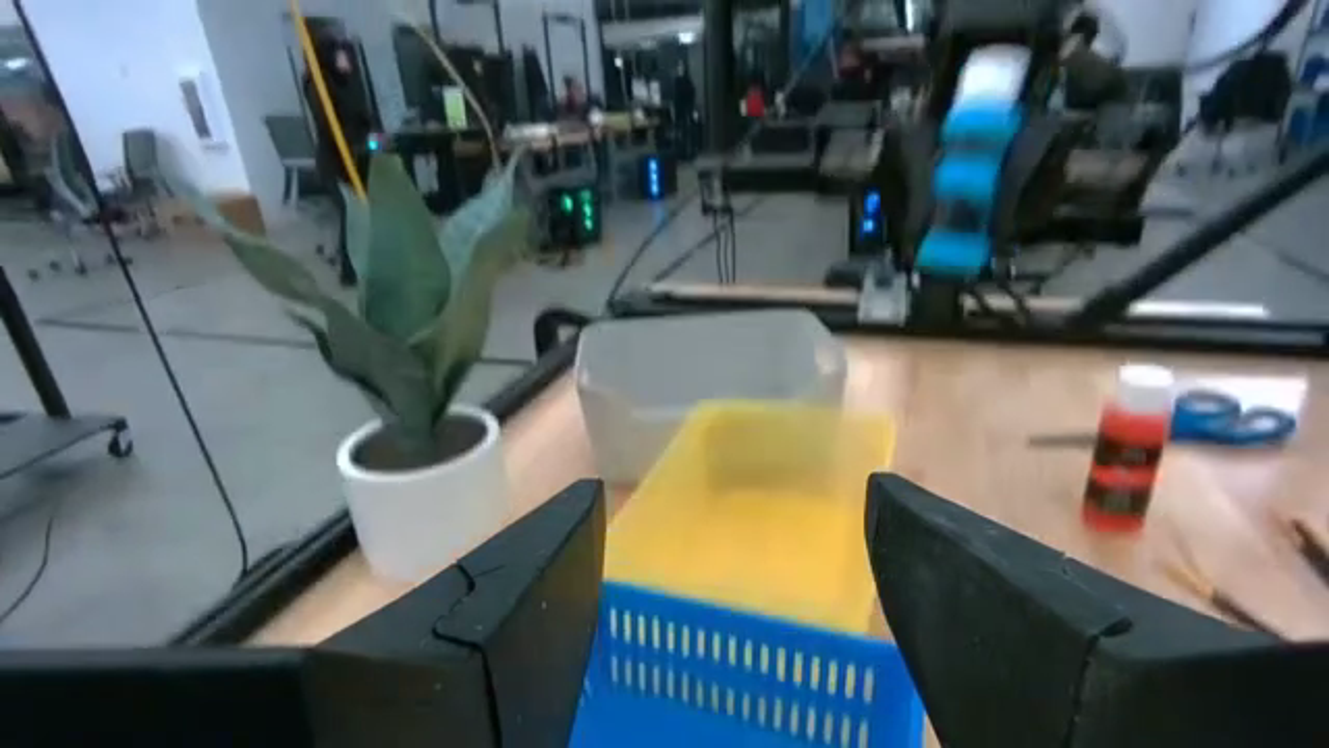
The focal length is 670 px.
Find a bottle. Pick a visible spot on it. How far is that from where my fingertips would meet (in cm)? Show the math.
Where the fingertips would meet: at (732, 499), depth ≈ 11.0 cm
Bottle: at (1132, 424), depth ≈ 37.5 cm
Ahead = object depth - fingertip depth = 37.5 - 11.0 = 26.5 cm
Right of the fingertips ≈ 25.0 cm
Down from the fingertips ≈ 0.5 cm
Total distance = √(ahead² + right² + down²) = √(26.5² + 25.0² + 0.5²) = 36.4 cm
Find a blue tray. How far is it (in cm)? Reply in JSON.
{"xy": [709, 676], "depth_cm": 28.5}
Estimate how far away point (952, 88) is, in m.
0.373
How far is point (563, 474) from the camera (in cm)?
50.1
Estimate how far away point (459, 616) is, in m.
0.063
